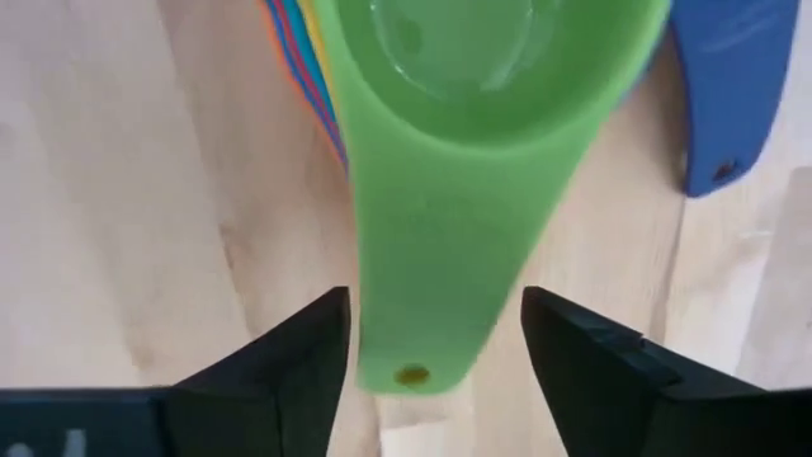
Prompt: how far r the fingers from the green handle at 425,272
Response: 0.017 m

